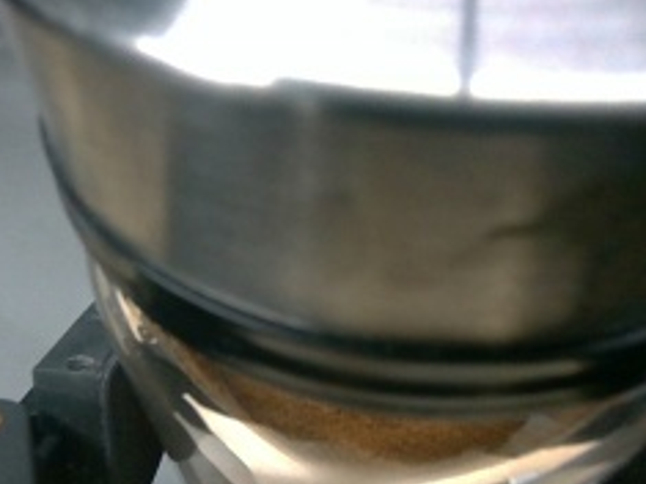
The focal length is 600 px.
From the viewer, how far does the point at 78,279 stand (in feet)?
0.517

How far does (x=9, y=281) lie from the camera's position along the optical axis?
15.3 cm

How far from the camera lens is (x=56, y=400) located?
0.228 feet

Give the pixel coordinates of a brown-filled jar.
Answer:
(386,347)

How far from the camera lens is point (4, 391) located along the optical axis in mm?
133

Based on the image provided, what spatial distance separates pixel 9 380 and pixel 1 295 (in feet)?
0.084

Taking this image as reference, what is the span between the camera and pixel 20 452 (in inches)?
2.32

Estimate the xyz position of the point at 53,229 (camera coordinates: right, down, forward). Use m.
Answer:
(-0.076, -0.003, 0.167)

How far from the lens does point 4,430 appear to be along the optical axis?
0.062m

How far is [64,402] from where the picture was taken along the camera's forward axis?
6.9 centimetres

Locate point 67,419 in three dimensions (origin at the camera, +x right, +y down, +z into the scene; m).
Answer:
(-0.031, 0.021, 0.070)

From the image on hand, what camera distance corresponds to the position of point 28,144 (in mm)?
190
